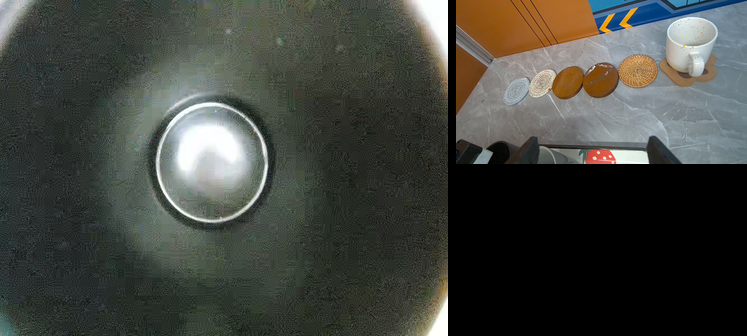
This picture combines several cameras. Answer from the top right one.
Left/right offset of the round coasters at pixel (568, 82) with respect to the end effector? Left 8.1 cm.
How far does the hand have to reach forward to get level with the round coasters at pixel (568, 82)? 30.9 cm.
